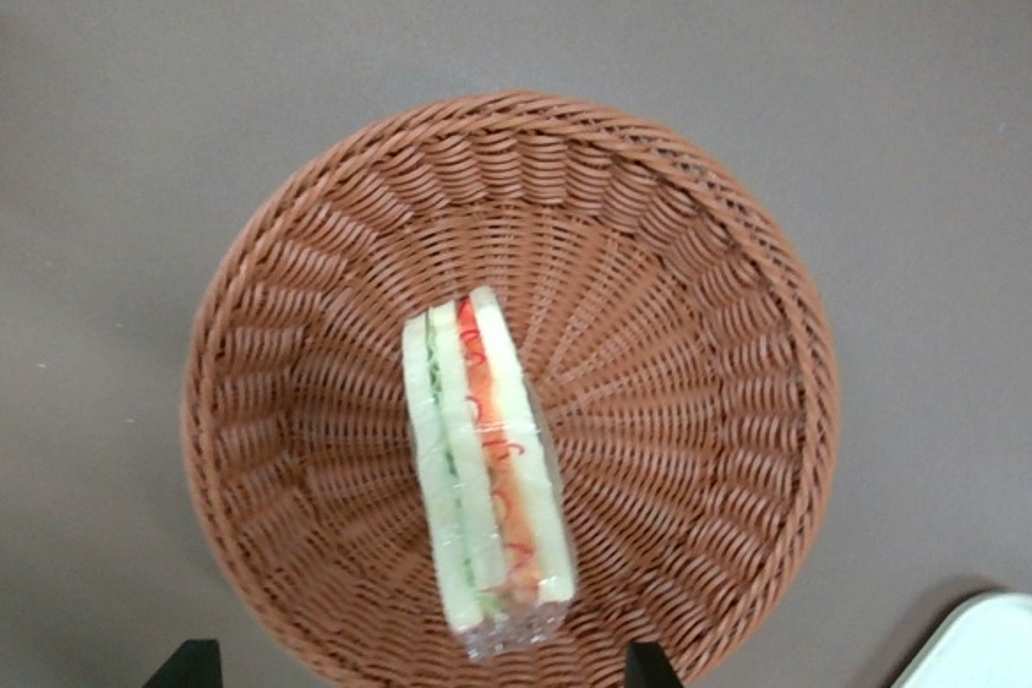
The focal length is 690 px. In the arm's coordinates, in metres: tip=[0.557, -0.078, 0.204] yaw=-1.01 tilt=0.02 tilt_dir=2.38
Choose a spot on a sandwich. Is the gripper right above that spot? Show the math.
Sandwich: pixel (487, 473)
Going straight down, the gripper lands at: (450, 530)
Offset right in the image ~ 0.014 m
Offset up in the image ~ 0.018 m
Image right, in the arm's axes = (cos(yaw), sin(yaw)) = (cos(-1.01), sin(-1.01)) = (0.532, -0.847)
Image up, in the arm's axes = (-sin(yaw), cos(yaw)) = (0.847, 0.532)
Move = offset right * image right + offset up * image up = 0.014 * (0.532, -0.847) + 0.018 * (0.847, 0.532) = (0.023, -0.002) m
Goal = tip + move = (0.557, -0.078) + (0.023, -0.002) = (0.580, -0.080) m
Length of the move = sqrt(0.023**2 + (-0.002)**2) = 0.023 m
Lined up (within 0.02 m)? 0.023 >= 0.02, so no
